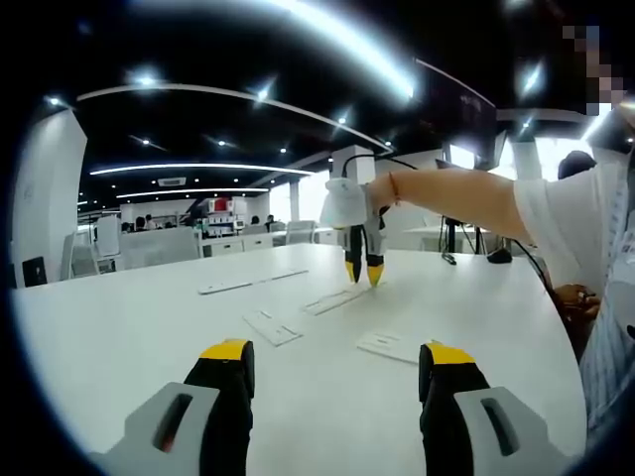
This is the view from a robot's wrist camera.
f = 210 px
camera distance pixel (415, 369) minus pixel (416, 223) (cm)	-434
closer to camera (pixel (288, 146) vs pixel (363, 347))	pixel (363, 347)
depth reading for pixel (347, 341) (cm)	21
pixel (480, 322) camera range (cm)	20
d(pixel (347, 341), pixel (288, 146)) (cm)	470
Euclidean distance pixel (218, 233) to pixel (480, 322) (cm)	566
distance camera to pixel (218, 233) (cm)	489
